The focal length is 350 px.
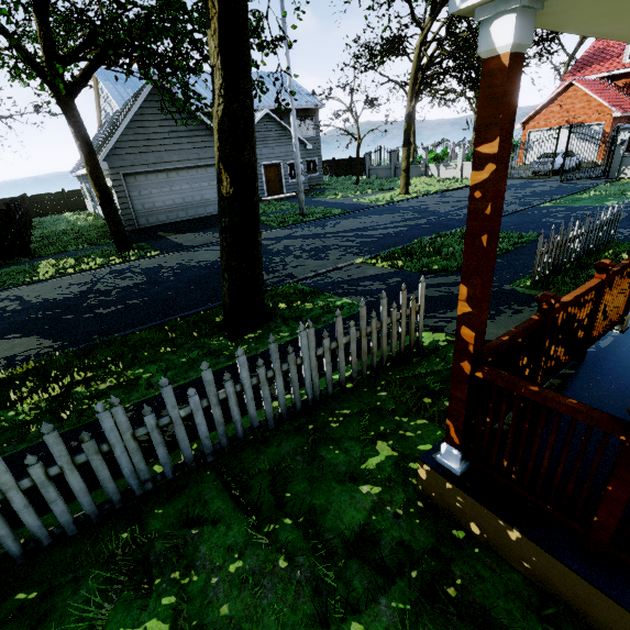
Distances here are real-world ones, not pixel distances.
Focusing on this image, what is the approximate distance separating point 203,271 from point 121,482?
26.5 ft

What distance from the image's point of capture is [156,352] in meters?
6.02

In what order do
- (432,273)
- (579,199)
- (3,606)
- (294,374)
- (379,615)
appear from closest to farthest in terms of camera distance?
(379,615)
(3,606)
(294,374)
(432,273)
(579,199)

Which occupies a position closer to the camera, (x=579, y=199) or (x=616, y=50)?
(x=579, y=199)

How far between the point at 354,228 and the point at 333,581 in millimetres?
13452

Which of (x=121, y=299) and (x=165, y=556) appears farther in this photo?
(x=121, y=299)

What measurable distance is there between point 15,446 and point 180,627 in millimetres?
3294

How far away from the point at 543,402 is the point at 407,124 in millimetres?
22429

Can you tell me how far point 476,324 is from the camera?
2190 mm

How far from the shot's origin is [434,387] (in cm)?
433

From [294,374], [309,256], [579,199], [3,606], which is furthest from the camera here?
[579,199]

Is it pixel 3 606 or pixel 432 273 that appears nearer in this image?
pixel 3 606

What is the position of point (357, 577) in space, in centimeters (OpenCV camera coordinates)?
(30, 183, 240)

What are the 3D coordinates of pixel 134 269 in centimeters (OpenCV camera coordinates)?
(-610, -152, 1173)

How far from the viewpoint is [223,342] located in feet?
20.0

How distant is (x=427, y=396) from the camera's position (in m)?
4.19

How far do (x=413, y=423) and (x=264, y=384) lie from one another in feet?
5.43

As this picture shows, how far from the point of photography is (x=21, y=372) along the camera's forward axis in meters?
5.76

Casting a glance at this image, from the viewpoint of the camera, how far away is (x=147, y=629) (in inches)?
86.9

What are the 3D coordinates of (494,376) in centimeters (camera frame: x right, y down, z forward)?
(112, 39, 223)

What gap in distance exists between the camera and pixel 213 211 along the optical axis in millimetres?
18912

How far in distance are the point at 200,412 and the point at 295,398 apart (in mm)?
1121

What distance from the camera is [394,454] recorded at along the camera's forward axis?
11.1 feet
